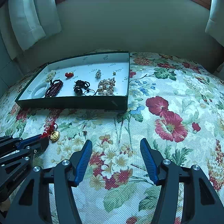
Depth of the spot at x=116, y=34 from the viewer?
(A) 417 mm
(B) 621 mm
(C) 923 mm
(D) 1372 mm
A
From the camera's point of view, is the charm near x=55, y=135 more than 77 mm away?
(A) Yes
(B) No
A
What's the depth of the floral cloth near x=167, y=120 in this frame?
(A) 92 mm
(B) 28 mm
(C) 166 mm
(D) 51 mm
C
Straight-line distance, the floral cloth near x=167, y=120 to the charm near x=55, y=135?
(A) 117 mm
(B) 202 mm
B
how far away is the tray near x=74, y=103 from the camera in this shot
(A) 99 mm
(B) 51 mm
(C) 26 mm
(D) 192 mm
D
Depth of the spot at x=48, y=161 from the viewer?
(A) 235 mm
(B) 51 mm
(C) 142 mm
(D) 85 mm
C
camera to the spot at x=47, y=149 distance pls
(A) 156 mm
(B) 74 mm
A
